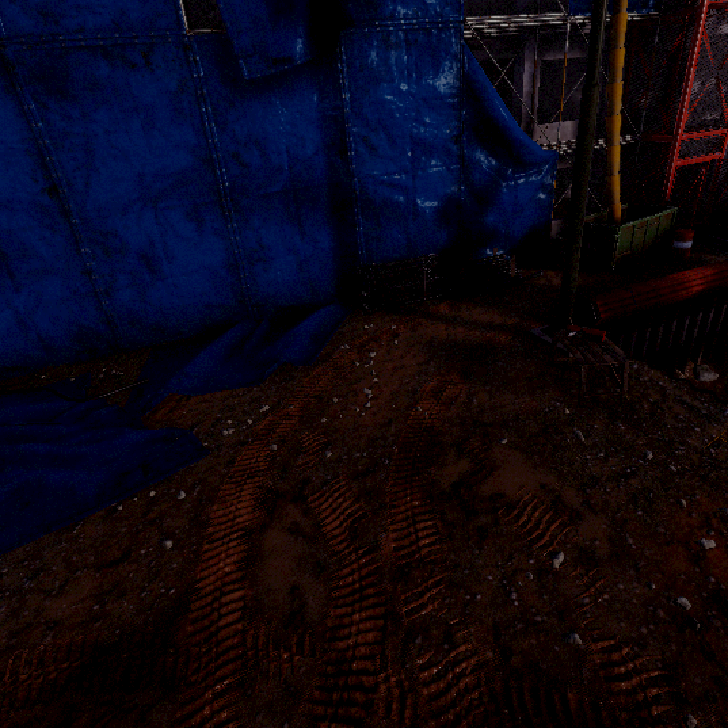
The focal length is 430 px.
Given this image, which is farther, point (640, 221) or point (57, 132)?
point (640, 221)

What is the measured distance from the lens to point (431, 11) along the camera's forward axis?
12130 mm

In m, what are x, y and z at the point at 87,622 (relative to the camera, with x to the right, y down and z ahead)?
(-3.74, 3.48, 6.07)

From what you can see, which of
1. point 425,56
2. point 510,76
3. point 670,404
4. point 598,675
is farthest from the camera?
point 510,76

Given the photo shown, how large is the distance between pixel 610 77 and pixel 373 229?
9669 mm

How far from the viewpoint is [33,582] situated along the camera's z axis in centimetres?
661

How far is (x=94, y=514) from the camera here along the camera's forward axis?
7665 mm

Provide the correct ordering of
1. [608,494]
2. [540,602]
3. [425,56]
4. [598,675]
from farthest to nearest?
1. [425,56]
2. [608,494]
3. [540,602]
4. [598,675]

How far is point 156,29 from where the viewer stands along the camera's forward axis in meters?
10.3

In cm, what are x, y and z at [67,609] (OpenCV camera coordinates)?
(-413, 339, 623)

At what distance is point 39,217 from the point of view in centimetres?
1118

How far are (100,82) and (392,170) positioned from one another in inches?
324

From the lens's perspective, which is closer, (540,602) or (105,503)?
(540,602)

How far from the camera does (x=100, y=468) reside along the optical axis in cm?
857

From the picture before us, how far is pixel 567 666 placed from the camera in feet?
16.6

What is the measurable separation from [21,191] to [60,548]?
909 centimetres

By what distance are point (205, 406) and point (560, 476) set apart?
7.67 m

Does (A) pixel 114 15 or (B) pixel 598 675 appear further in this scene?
(A) pixel 114 15

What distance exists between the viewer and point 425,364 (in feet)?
36.0

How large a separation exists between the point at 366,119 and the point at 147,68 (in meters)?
6.02

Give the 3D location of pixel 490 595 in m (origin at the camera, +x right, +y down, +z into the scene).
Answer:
(1.62, 2.95, 5.75)

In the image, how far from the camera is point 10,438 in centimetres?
980

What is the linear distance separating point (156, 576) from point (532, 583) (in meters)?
5.34
